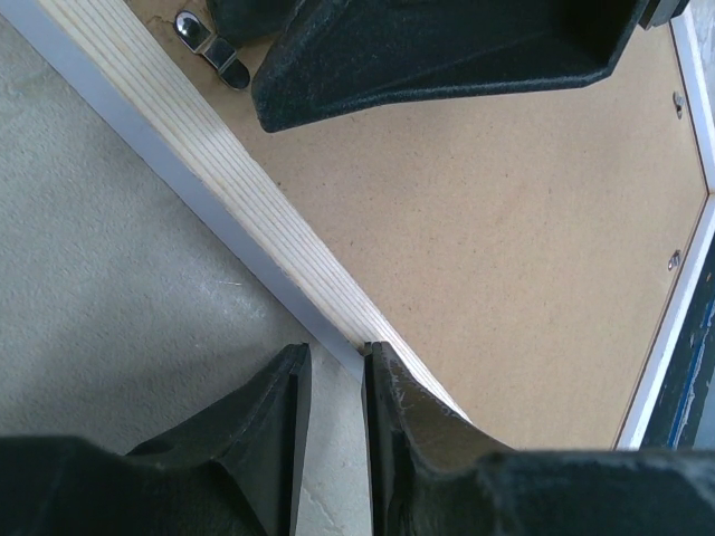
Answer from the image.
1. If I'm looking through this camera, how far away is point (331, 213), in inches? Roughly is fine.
6 inches
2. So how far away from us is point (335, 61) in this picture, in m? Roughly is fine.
0.09 metres
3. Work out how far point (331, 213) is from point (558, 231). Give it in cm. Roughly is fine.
14 centimetres
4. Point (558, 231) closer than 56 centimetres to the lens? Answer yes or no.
yes
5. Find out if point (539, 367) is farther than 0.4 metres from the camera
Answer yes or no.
no
